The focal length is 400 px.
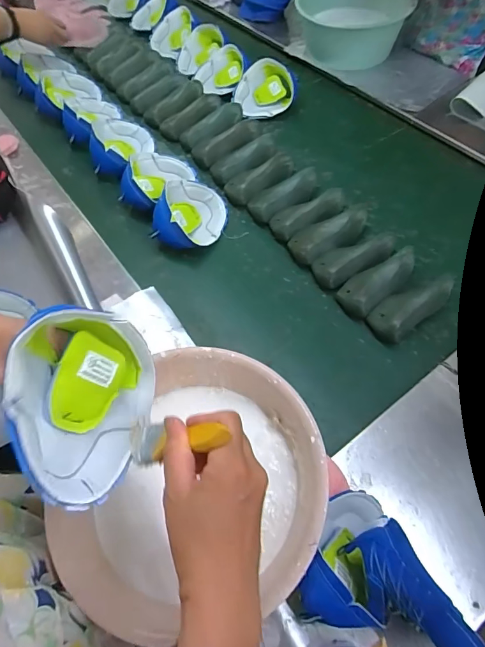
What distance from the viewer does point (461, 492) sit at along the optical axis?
1.791 ft

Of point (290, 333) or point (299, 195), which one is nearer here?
point (290, 333)

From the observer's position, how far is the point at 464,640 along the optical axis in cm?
35.8

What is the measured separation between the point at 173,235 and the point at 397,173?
53.5cm

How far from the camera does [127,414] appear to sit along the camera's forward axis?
0.389m

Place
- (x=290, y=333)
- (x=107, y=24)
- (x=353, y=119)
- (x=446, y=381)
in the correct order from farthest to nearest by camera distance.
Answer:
(x=107, y=24)
(x=353, y=119)
(x=290, y=333)
(x=446, y=381)

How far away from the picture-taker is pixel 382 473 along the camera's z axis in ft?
1.847

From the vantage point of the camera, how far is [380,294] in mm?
706

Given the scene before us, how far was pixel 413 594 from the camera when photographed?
0.382 metres

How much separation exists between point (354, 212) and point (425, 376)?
13.68 inches

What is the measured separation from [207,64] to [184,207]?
0.605 metres

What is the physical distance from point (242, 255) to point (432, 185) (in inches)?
17.82

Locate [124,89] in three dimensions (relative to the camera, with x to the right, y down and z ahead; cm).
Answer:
(-33.4, -66.2, 111.9)

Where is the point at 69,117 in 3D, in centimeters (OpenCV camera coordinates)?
(-42.7, -50.9, 98.0)

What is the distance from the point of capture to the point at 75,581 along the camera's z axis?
0.408 meters

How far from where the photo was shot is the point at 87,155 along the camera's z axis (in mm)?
991

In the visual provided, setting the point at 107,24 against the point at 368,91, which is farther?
the point at 107,24

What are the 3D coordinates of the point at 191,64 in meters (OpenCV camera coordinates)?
(-0.155, -0.793, 1.215)

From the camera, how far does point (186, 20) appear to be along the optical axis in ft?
4.031

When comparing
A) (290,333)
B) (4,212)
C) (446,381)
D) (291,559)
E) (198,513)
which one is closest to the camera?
(198,513)

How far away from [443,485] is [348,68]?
111.2 centimetres

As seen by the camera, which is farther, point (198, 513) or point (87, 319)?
point (87, 319)

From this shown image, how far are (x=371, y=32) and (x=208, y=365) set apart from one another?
3.349 ft
